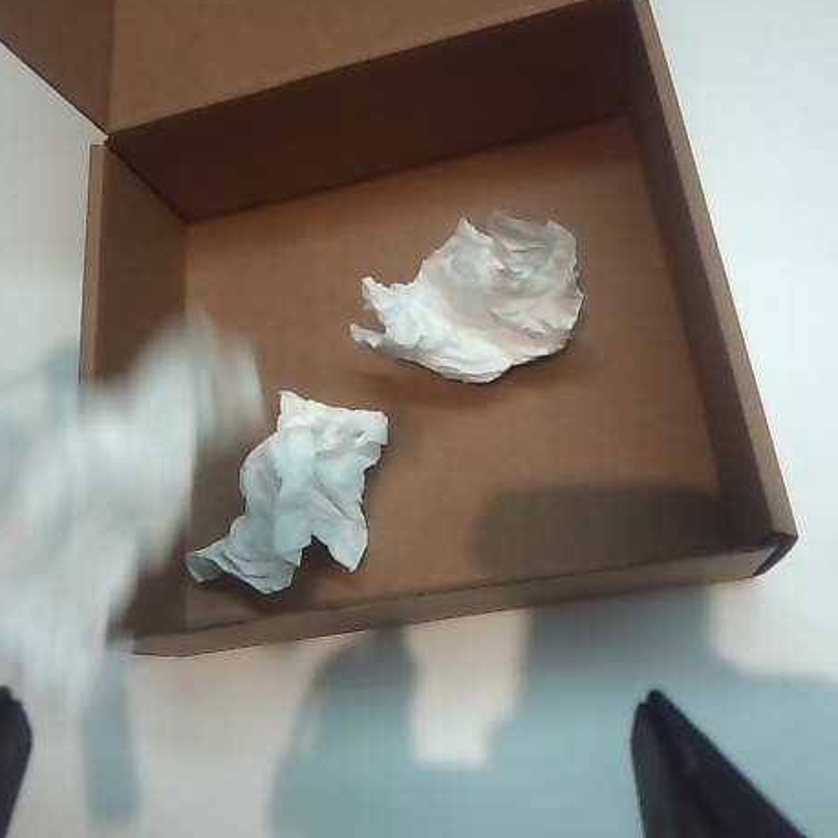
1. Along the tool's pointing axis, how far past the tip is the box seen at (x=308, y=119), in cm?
25.3
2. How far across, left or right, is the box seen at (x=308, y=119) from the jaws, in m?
0.034 to the left
